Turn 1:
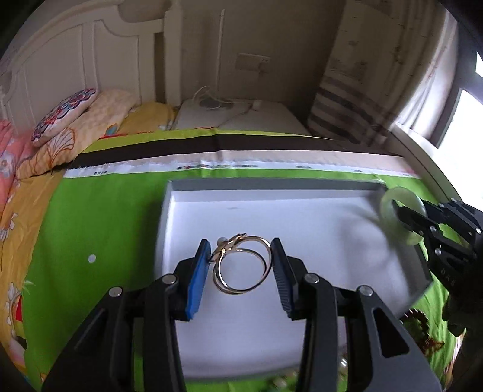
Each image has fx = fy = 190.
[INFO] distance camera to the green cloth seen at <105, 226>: 16.1 cm.
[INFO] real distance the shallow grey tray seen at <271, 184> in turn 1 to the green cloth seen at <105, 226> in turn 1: 18.8 cm.
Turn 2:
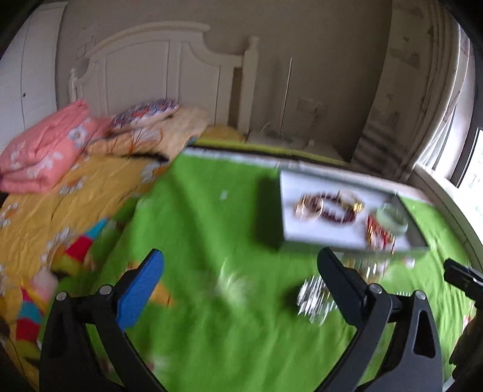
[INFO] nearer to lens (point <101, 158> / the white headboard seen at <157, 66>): Point <101, 158>.
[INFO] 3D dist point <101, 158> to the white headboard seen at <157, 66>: 64.8 cm.
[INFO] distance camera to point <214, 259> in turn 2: 19.6 cm.
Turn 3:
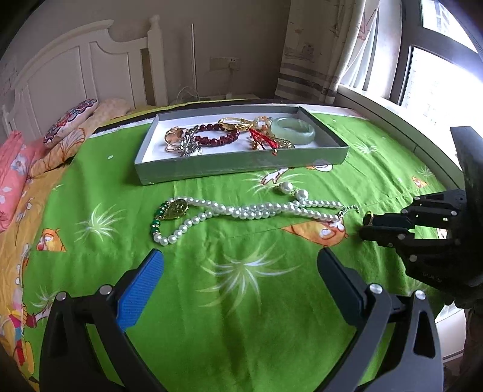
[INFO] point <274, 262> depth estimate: 14.9 cm.
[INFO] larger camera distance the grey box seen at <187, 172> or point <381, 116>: Point <381, 116>.
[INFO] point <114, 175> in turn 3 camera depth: 22.3 cm.
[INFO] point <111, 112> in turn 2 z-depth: 102.6 cm.
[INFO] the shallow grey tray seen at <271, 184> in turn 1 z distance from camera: 19.8 cm.
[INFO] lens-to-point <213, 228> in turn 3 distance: 17.0 cm.
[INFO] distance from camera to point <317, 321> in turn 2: 14.7 cm.
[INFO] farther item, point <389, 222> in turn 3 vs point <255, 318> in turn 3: Point <389, 222> in turn 3.
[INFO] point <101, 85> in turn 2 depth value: 89.5 cm.
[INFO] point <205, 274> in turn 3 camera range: 13.8 cm.
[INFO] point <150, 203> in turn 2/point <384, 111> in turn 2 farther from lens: Point <384, 111> in turn 2.
